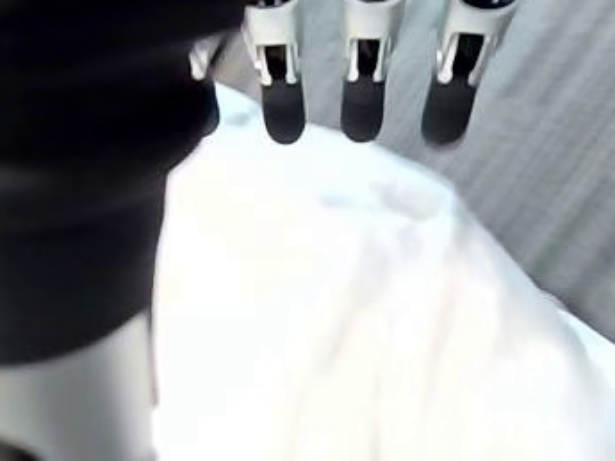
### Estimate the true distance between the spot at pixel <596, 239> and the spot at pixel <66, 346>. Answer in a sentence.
In the real scene, the spot at pixel <596, 239> and the spot at pixel <66, 346> are separated by 0.694 meters, point to point.

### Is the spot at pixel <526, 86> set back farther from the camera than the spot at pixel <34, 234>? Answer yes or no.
Yes

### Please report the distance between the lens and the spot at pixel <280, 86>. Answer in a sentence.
From the lens, the spot at pixel <280, 86> is about 0.180 meters away.

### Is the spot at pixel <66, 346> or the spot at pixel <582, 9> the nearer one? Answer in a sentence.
In the comparison between the spot at pixel <66, 346> and the spot at pixel <582, 9>, the closer to the camera is the spot at pixel <66, 346>.

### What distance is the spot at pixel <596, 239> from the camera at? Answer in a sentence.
The z-distance from the camera to the spot at pixel <596, 239> is 0.654 meters.

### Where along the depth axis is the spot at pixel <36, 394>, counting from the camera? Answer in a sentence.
The spot at pixel <36, 394> is at a depth of 0.078 meters.

